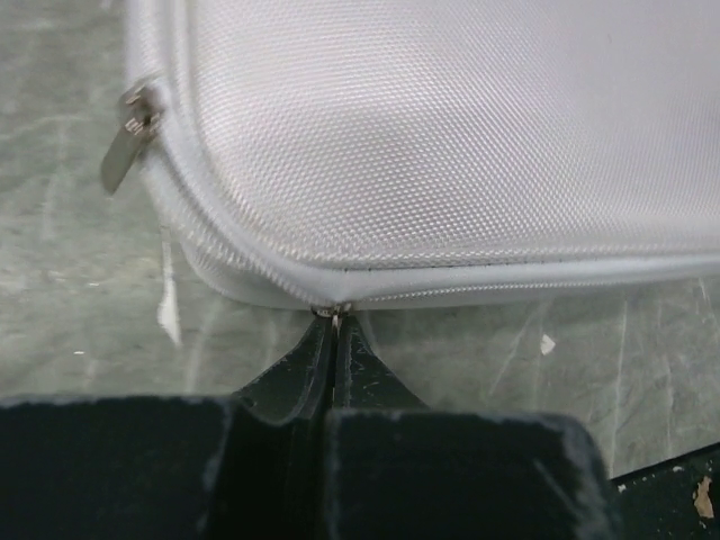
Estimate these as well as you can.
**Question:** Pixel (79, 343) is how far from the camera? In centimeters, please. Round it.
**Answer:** 17

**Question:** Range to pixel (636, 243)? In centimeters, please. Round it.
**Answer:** 13

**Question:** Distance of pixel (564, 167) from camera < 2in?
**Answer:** No.

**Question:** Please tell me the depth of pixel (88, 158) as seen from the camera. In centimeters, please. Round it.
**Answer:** 18

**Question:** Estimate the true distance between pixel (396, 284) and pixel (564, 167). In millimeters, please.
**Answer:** 62

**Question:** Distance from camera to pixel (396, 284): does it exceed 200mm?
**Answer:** No.

